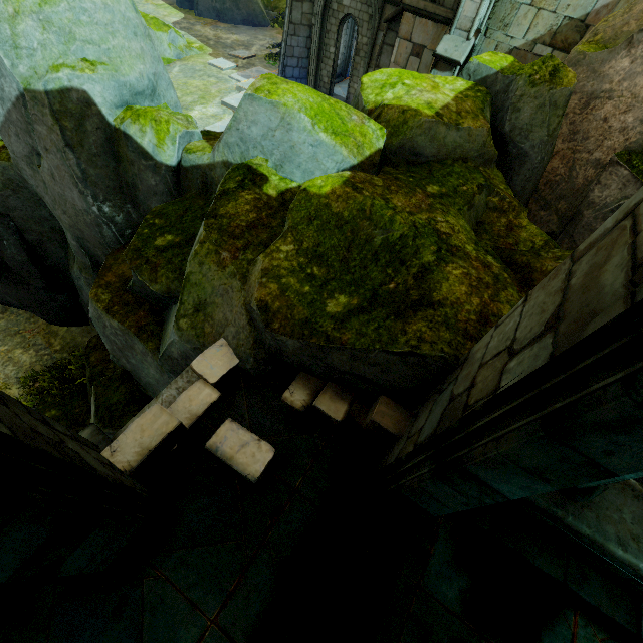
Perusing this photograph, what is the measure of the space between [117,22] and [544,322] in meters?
6.78

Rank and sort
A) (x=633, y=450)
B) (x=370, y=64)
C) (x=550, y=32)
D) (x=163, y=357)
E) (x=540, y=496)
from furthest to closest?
(x=370, y=64) > (x=550, y=32) > (x=163, y=357) > (x=540, y=496) > (x=633, y=450)

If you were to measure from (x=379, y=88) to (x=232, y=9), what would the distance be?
71.9 ft

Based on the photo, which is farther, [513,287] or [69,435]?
[513,287]

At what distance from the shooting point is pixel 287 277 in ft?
11.5

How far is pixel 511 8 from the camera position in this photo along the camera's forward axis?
8.26 meters

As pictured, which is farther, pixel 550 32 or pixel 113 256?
pixel 550 32

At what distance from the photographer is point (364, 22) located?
12.2 metres

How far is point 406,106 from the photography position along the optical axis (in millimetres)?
5363

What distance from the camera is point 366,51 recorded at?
1275 cm

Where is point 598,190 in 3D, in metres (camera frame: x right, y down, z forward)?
(5.49, -2.60, 6.38)

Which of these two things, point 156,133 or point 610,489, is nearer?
point 610,489

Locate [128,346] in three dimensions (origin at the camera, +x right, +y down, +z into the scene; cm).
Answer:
(-308, 39, 512)

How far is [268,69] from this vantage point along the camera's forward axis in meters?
16.4

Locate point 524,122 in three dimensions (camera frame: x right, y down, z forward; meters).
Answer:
(3.86, -3.79, 6.11)

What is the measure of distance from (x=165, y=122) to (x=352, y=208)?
3503 mm

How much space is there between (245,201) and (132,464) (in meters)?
3.28

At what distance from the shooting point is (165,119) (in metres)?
4.98

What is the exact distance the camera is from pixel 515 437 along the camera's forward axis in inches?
59.6

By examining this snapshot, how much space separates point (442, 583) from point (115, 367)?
28.9ft

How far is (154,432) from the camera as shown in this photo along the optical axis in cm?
278

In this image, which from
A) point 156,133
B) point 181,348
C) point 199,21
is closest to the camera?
point 181,348

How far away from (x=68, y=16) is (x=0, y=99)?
1.67 m
